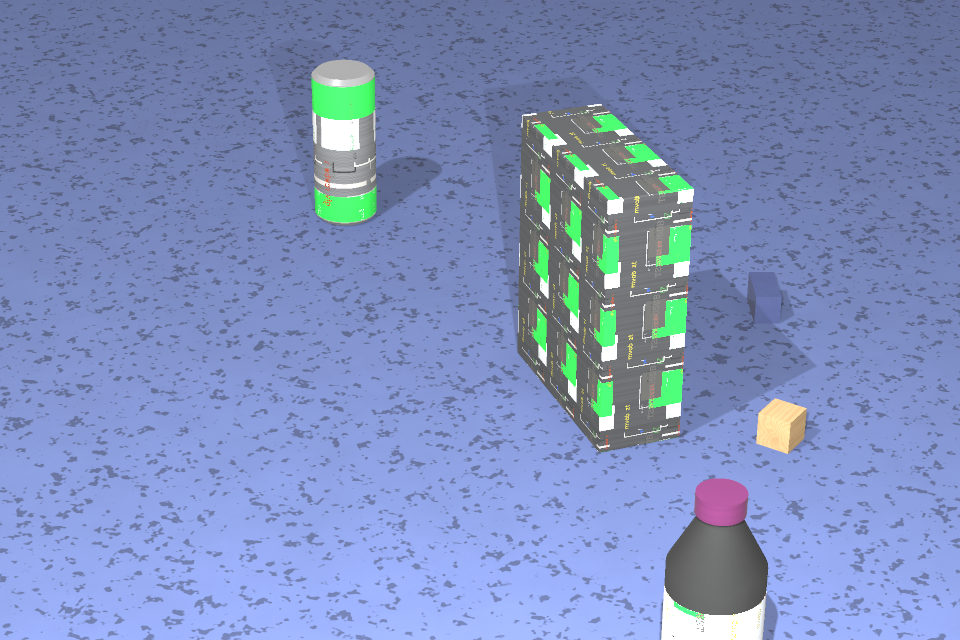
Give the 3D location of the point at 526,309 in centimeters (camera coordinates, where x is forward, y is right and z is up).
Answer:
(174.0, 3.5, 0.8)

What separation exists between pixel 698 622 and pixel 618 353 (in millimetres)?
334

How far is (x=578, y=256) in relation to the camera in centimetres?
162.1

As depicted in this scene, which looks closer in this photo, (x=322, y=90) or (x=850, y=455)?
(x=850, y=455)

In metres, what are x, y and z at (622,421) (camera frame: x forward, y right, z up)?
(1.641, 0.102, -0.072)

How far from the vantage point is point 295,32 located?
2373mm

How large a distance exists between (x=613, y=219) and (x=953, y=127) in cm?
71.6

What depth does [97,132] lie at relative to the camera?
214.2cm

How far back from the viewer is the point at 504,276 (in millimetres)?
1890

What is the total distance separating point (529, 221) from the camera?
170.3 centimetres

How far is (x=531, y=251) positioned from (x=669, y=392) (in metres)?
0.156

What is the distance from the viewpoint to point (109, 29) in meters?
2.376

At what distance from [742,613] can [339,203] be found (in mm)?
748

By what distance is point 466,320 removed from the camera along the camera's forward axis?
1.822 m

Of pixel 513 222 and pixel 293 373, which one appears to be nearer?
pixel 293 373

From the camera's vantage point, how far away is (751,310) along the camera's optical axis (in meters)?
1.835
